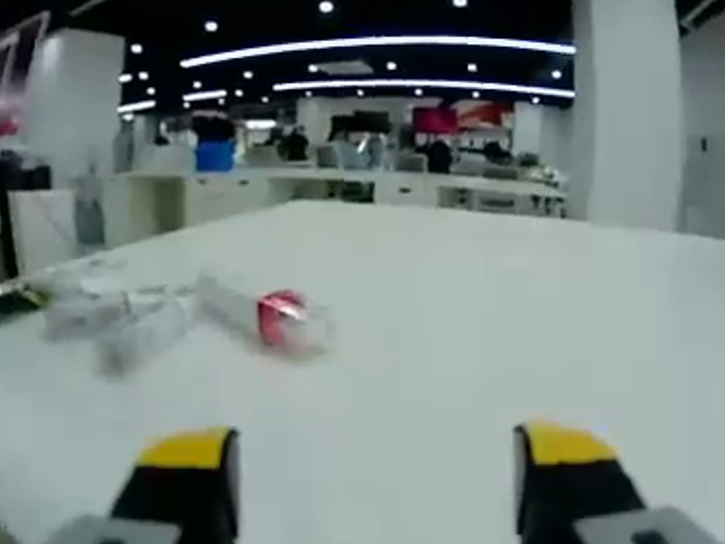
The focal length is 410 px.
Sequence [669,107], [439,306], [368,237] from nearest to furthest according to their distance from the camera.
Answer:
[439,306]
[368,237]
[669,107]

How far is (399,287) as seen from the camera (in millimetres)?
457

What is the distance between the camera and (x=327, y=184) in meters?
3.646

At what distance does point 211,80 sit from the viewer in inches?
202.32

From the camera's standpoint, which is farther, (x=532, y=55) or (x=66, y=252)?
(x=532, y=55)

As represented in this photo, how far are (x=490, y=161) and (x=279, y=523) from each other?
4.187m

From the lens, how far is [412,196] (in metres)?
2.435

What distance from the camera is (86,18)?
3.237 meters

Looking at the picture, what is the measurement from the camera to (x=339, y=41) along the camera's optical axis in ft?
14.773

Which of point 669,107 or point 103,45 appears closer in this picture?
point 669,107

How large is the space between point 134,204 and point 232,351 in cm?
364.4

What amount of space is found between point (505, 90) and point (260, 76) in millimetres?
3365

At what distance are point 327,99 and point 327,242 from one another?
4.975 metres

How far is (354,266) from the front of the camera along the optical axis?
0.543 metres

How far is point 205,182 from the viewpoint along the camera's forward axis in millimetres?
2865

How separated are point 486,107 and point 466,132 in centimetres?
43.1

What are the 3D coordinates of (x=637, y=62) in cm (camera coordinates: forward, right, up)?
(194.7, 180.6, 136.1)

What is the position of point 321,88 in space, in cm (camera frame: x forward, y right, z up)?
(503.4, -56.3, 246.5)

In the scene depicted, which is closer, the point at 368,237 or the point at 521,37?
the point at 368,237

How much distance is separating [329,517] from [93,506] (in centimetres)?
11.3

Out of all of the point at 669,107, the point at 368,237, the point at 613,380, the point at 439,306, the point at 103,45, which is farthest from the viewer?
the point at 103,45

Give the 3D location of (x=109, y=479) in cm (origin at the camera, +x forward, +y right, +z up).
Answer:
(15.4, -12.7, -10.5)

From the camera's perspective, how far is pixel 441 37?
4.254m
